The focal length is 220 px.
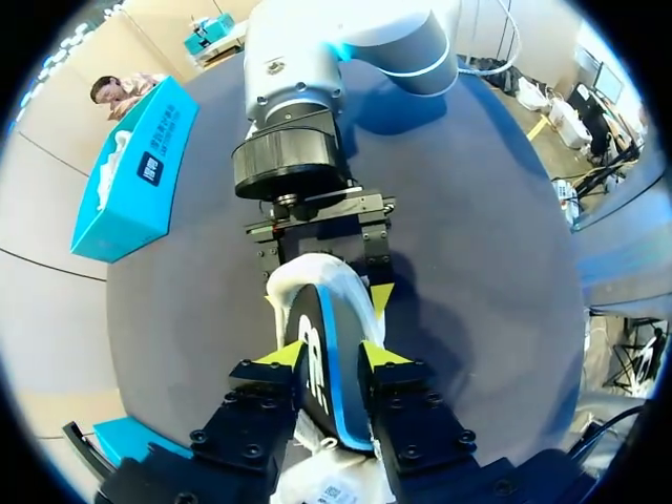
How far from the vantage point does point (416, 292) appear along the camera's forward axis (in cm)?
22.0

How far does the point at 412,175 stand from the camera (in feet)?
0.813

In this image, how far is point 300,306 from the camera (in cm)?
12.9

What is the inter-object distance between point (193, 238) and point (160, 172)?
0.529 feet

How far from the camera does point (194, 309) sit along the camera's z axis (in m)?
0.269

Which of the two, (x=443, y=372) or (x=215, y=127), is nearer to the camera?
(x=443, y=372)

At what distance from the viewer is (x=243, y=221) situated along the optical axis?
0.920 feet

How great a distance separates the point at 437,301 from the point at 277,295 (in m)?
0.165

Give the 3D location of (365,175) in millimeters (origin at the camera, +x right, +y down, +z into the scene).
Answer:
(39, -100, 259)

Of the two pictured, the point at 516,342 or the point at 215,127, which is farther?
the point at 215,127

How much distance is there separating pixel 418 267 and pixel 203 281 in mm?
281

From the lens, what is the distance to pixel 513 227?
20.9cm

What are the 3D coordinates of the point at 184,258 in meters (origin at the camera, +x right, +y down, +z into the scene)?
(-0.235, 0.002, 0.291)

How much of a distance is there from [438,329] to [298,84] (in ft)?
0.863

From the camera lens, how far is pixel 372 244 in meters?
0.175

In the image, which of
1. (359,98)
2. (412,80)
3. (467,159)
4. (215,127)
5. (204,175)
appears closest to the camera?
(412,80)

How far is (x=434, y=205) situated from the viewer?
23.5 centimetres
